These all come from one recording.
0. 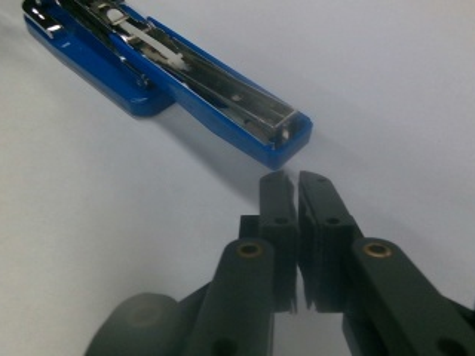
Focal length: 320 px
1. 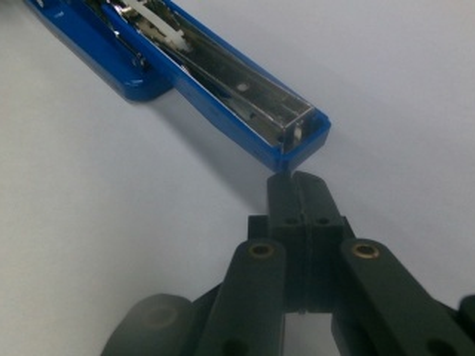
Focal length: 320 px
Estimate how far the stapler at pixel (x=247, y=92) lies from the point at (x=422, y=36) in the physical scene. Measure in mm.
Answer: 134 mm.
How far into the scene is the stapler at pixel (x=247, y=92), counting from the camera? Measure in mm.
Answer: 110 mm.
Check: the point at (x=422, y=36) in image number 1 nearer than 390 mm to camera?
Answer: Yes.
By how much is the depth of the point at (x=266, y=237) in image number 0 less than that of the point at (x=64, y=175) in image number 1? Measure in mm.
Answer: 66 mm.
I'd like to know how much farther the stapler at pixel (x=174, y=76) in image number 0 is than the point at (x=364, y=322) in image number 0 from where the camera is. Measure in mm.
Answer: 88 mm.
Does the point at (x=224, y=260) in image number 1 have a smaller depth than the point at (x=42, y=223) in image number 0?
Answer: Yes.
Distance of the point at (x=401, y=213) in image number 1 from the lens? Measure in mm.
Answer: 124 mm.
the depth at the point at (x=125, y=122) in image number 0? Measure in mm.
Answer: 178 mm.
